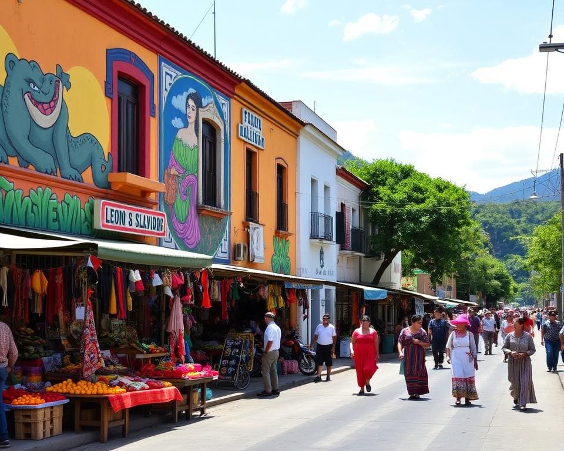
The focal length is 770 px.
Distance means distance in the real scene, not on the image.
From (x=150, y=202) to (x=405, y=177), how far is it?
2393 cm

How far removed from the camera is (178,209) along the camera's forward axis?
1712cm

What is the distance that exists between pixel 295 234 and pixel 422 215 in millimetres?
10207

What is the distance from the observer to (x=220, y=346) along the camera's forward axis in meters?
18.6

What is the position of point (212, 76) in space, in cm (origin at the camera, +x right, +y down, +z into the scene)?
(-173, -372, 1911)

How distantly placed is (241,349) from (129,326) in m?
3.05

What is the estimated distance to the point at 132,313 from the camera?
15.7m

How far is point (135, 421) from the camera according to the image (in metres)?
12.0

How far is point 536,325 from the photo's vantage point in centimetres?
7225

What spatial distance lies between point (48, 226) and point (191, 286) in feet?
10.5

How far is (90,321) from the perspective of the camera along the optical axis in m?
11.1

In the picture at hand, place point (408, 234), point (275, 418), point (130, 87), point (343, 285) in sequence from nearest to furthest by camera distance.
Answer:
point (275, 418)
point (130, 87)
point (343, 285)
point (408, 234)

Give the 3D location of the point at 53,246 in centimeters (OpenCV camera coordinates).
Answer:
(-293, 27, 984)

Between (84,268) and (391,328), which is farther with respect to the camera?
(391,328)

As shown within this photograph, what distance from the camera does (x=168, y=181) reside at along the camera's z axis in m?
16.7

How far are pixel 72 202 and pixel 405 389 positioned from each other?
872 centimetres

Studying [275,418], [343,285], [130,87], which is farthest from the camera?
[343,285]

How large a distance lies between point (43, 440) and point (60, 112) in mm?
5557

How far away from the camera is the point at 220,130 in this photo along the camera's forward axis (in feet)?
64.3

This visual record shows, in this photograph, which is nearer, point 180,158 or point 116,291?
point 116,291

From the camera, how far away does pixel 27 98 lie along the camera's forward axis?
12.1 m

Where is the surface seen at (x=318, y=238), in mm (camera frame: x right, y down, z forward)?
(1301, 455, 27672)

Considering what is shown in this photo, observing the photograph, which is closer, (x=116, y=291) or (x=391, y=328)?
(x=116, y=291)
